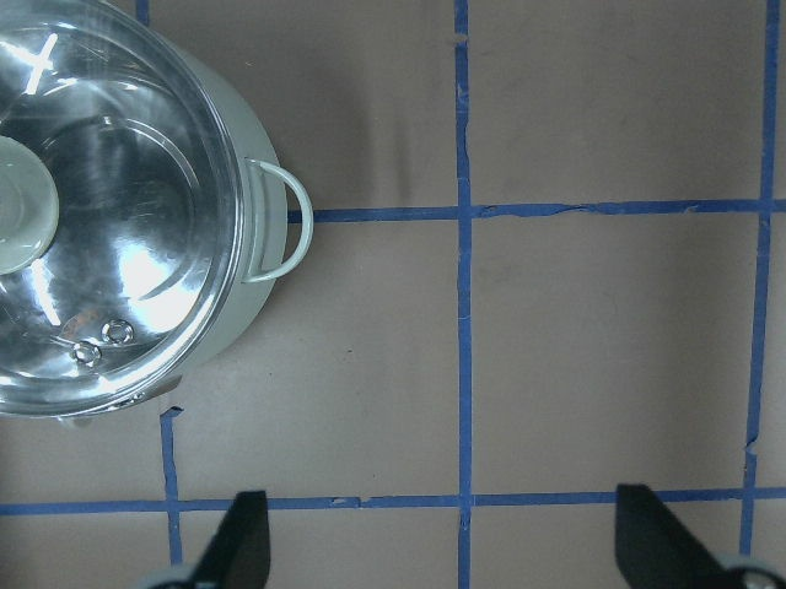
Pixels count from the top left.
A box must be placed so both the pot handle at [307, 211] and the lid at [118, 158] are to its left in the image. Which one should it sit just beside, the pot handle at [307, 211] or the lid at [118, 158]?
the pot handle

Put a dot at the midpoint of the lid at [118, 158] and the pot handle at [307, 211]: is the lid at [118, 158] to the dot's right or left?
left

